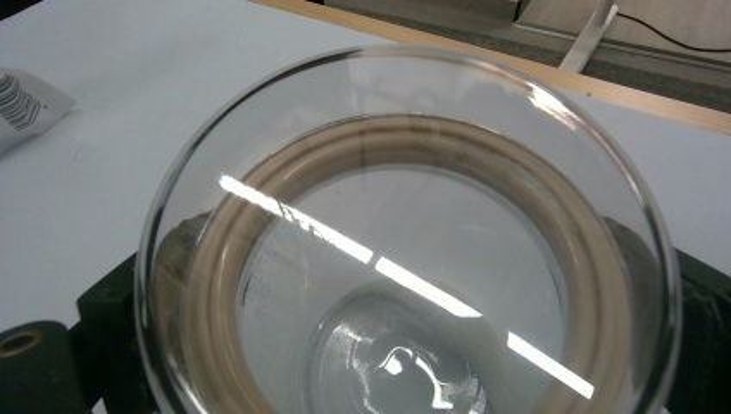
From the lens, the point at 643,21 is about 133.9 cm away.
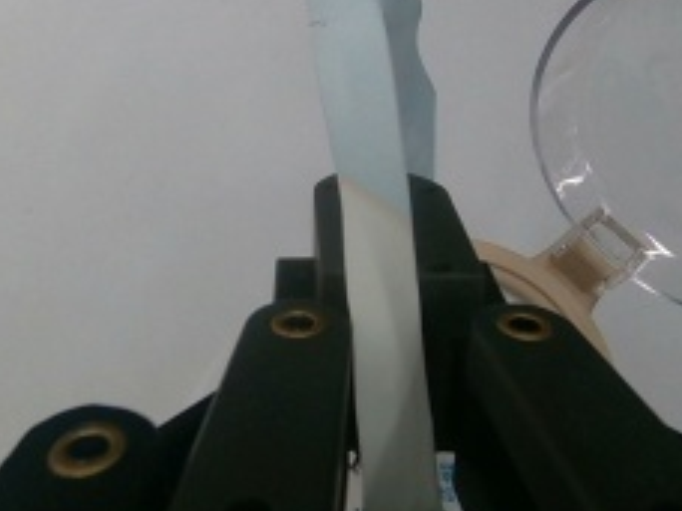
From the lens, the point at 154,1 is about 30.6 cm away.
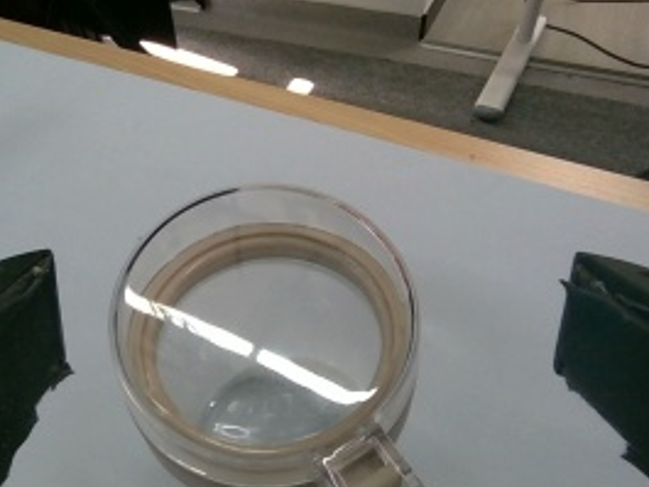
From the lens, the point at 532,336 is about 24.8 cm away.
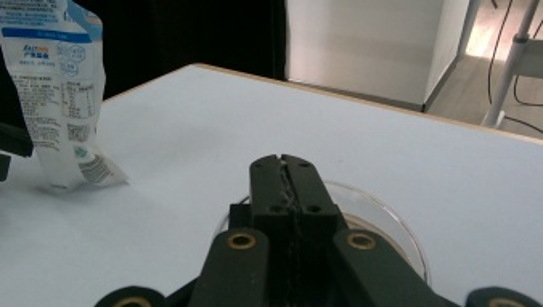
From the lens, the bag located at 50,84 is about 27.7 cm away.
